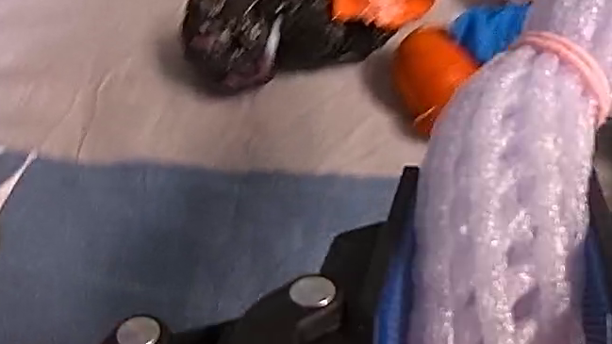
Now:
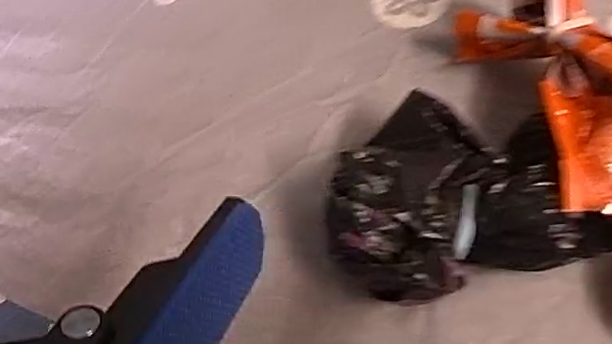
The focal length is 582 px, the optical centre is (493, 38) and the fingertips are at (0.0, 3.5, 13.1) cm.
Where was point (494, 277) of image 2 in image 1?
[297, 75]
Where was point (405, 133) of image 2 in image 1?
out of view
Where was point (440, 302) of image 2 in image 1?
[259, 91]
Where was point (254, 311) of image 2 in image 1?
[136, 114]
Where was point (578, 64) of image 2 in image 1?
out of view
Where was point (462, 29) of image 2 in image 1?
out of view
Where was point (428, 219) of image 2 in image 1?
[247, 26]
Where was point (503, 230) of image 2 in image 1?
[296, 32]
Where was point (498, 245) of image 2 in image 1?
[294, 43]
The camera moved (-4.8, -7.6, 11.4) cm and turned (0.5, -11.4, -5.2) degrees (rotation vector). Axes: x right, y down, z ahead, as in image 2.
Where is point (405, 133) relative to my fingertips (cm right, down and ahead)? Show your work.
Match in image 1: out of view, so can't triangulate
Estimated depth ≈ 22.4 cm
Right of the camera = (x − centre x) × depth / focal length = (405 − 493) × 22.4 / 582 = -3.4 cm
Down from the camera = (y − centre y) × depth / focal length = (133 − 38) × 22.4 / 582 = 3.7 cm
From the fingertips = (right, down, depth) − fingertips = (-3.4, 3.7, 22.4) − (0.0, 3.5, 13.1) = (-3.4, 0.2, 9.3) cm
Between the fingers? no
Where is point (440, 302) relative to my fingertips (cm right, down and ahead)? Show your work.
Match in image 1: (259, 91)
Lens distortion: too large to triangulate
Estimated depth ≈ 20.3 cm
Right of the camera ≈ -2.0 cm
Down from the camera ≈ 10.0 cm
From the fingertips = (right, down, depth) − fingertips = (-2.0, 10.0, 20.3) − (0.0, 3.5, 13.1) = (-2.0, 6.5, 7.2) cm
Between the fingers? no
